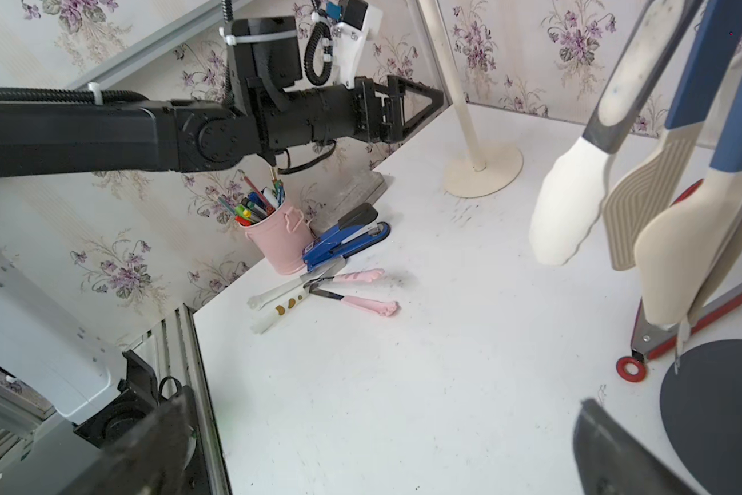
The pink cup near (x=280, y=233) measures 0.09 metres across.
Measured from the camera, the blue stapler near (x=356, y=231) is 0.67 metres away.
